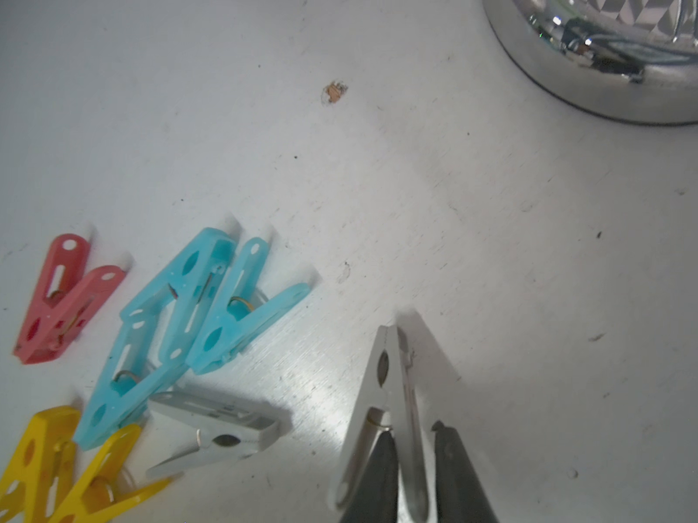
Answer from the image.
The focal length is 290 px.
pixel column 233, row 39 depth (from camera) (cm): 16.8
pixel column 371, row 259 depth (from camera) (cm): 12.9
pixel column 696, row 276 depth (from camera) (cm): 9.3
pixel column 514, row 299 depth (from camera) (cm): 10.9
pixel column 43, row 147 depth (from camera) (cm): 18.6
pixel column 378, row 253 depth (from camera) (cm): 12.8
